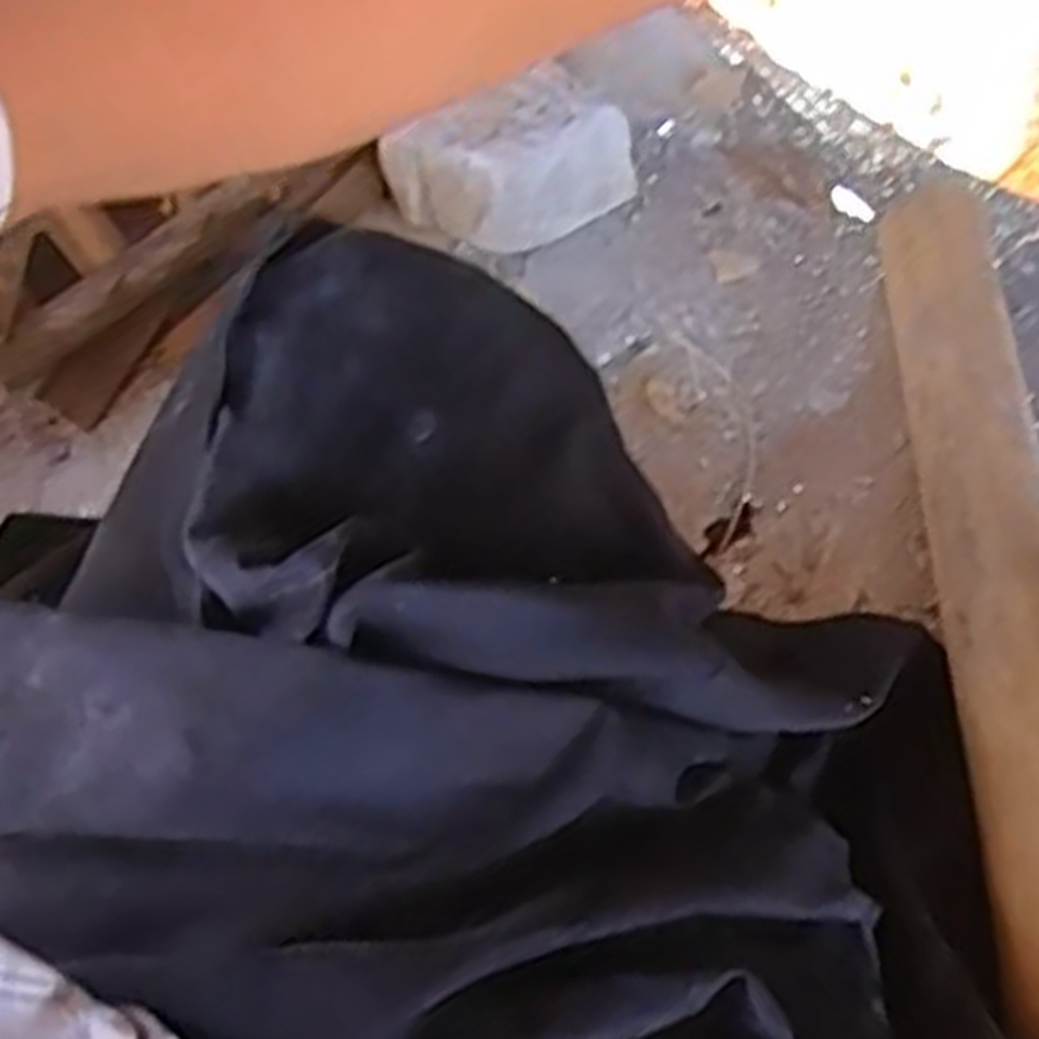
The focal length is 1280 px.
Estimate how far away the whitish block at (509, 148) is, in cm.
85.8
